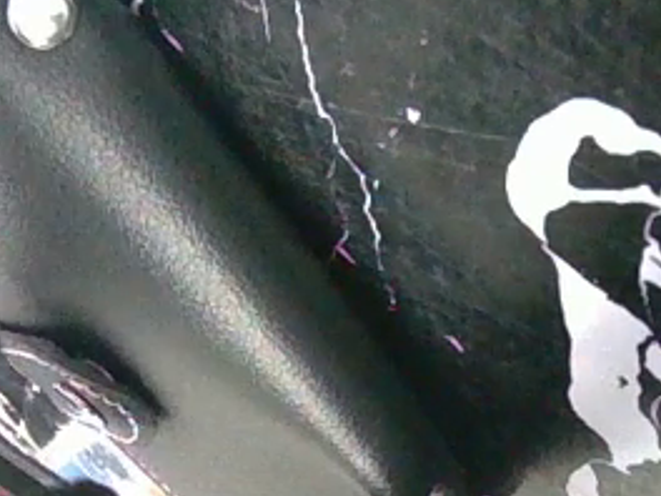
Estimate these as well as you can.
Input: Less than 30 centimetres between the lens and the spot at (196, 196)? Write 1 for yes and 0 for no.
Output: 1
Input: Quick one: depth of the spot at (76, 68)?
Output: Roughly 0.121 metres
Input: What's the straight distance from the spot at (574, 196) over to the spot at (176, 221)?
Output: Roughly 0.048 metres
